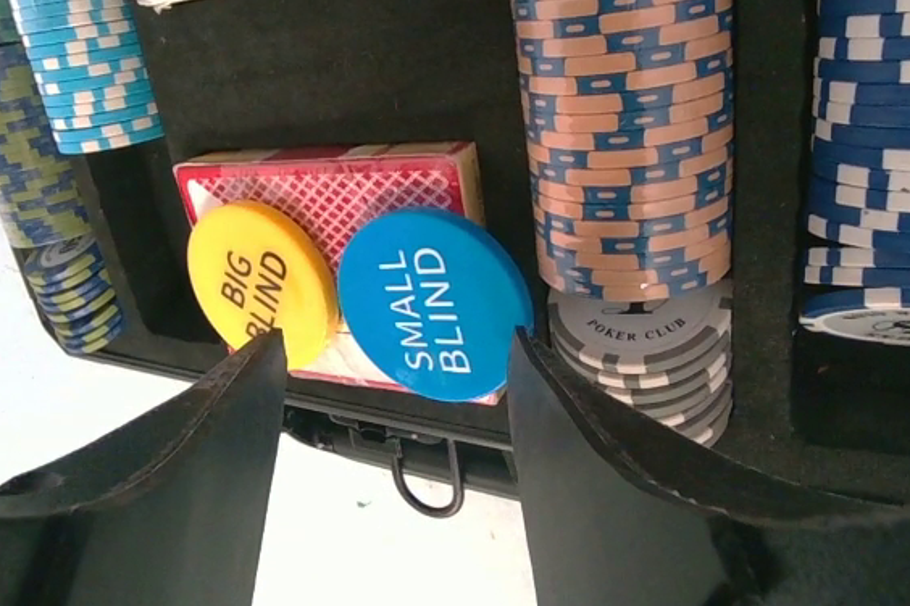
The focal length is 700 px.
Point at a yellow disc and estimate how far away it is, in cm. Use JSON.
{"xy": [255, 261], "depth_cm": 18.7}
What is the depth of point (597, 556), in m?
0.084
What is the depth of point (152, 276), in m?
0.255
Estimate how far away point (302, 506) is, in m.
0.340
